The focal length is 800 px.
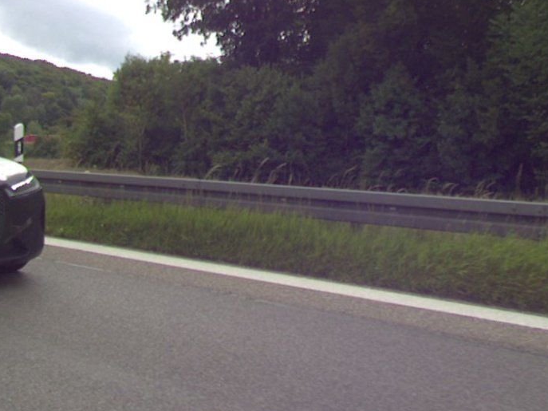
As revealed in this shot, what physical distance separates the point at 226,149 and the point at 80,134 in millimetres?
14382

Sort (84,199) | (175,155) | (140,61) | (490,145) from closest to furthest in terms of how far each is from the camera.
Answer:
(84,199) → (490,145) → (175,155) → (140,61)

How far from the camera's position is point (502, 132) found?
140 feet

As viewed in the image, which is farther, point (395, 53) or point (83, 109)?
point (83, 109)

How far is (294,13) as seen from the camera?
76822 millimetres

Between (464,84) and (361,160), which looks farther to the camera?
(361,160)

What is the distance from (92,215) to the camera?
9.85m

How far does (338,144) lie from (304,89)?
759cm

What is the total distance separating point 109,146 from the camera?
197 ft

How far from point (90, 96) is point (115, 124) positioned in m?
3.38

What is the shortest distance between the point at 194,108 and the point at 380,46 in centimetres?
1477

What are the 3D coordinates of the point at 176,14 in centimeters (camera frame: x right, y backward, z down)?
(-854, -6806, -1616)

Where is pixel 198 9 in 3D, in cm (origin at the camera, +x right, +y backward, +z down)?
(-635, -6533, -1591)

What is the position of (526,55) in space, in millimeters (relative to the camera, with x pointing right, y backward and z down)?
(12710, -39800, -7331)

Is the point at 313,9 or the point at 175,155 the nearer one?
the point at 175,155

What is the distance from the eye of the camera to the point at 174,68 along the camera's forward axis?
55.0 m

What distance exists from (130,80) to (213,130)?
32.7 ft

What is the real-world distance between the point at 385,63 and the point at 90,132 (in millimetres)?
24031

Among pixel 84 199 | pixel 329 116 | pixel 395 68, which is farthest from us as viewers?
pixel 329 116

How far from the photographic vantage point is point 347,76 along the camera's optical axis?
165 feet

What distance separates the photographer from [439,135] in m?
46.6

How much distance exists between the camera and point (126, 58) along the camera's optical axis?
6391 cm

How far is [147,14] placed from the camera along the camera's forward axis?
220 feet
